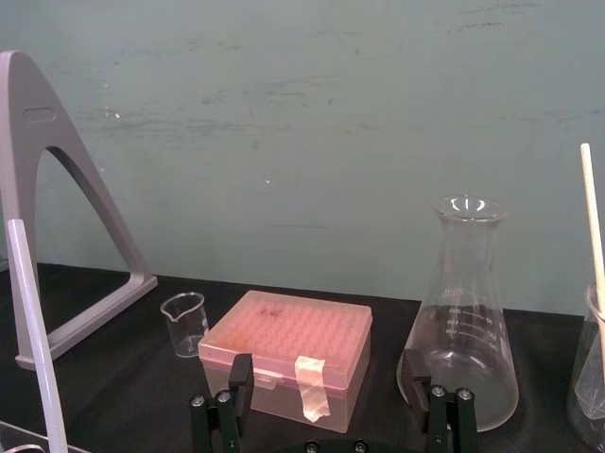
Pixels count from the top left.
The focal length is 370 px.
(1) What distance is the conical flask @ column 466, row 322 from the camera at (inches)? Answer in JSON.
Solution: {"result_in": 9.2}
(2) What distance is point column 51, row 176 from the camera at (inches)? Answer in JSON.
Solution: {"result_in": 34.7}
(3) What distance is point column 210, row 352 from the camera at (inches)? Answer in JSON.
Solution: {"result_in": 10.8}
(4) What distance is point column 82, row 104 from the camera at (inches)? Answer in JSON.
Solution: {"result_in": 30.1}
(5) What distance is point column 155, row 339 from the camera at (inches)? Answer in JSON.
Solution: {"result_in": 14.9}
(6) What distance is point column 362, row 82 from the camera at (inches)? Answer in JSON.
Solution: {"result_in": 22.7}
